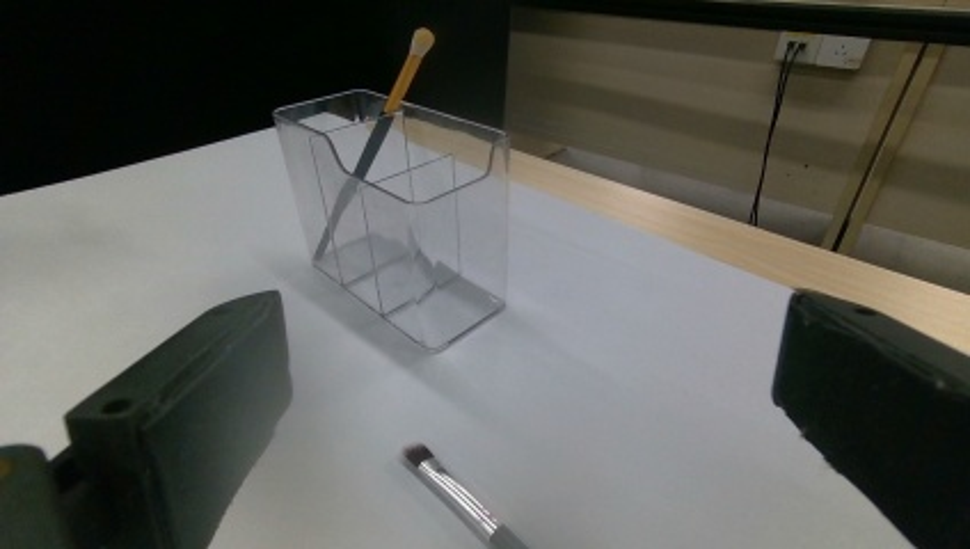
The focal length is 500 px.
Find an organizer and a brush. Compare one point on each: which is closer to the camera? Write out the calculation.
Organizer: at (394, 218), depth ≈ 22.0 cm
Brush: at (458, 495), depth ≈ 19.0 cm
Compare the depths: 19.0 < 22.0
Answer: brush
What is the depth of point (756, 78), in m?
1.21
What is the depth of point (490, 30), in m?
1.25
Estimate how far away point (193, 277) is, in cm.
31.7
